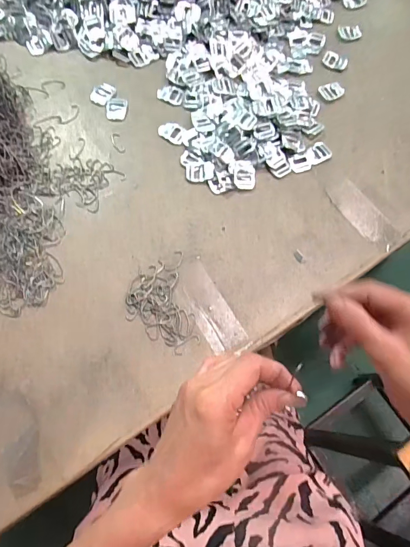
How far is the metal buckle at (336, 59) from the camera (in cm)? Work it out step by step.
Edges: (323, 56), (346, 68)
Actual span ~ 4.2 cm
Span in pixels = sqrt((346 - 323)**2 + (68 - 56)**2) = 26 px
Focal length ~ 370 px
Distance = focal length * actual span / span in pixels = 370 * 4.2 / 26 = 59.8 cm
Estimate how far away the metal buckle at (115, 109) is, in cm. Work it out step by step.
Edges: (116, 98), (116, 121)
Actual span ~ 3.5 cm
Span in pixels = 121 - 98 = 23 px
Distance = focal length * actual span / span in pixels = 370 * 3.5 / 23 = 56.3 cm
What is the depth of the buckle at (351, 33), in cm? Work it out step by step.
Edges: (337, 34), (362, 33)
Actual span ~ 4.1 cm
Span in pixels = sqrt((362 - 337)**2 + (34 - 33)**2) = 25 px
Distance = focal length * actual span / span in pixels = 370 * 4.1 / 25 = 60.7 cm
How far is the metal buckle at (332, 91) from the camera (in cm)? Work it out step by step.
Edges: (320, 96), (343, 88)
Actual span ~ 3.9 cm
Span in pixels = sqrt((343 - 320)**2 + (96 - 88)**2) = 24 px
Distance = focal length * actual span / span in pixels = 370 * 3.9 / 24 = 60.1 cm
